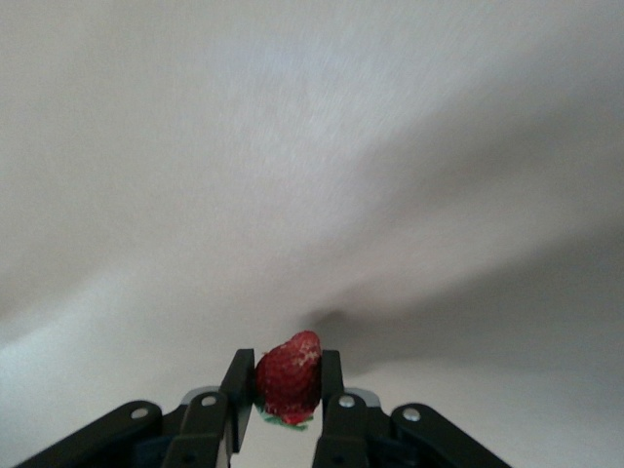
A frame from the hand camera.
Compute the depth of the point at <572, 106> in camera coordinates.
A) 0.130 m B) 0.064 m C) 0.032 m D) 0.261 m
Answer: A
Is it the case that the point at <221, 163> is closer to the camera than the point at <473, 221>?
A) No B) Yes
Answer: A
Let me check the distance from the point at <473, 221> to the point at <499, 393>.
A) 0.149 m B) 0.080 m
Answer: B
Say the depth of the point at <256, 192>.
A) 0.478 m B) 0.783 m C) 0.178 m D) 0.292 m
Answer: C
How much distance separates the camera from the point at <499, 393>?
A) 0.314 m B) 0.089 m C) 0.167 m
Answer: C
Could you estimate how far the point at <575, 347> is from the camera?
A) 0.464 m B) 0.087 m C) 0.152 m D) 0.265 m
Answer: C
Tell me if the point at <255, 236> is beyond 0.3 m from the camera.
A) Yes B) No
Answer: B
